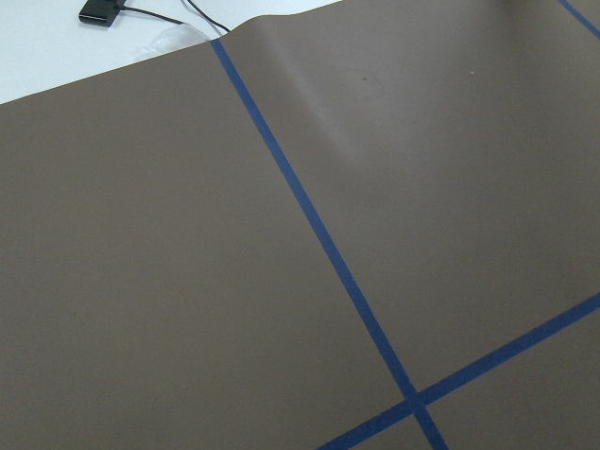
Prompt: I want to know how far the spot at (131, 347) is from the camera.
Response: Around 324 millimetres

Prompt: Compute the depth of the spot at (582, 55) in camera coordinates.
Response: Around 477 millimetres

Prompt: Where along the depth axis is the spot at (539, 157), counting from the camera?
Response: Around 413 millimetres

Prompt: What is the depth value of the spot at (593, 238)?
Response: Around 376 millimetres

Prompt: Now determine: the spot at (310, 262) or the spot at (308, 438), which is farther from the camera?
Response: The spot at (310, 262)

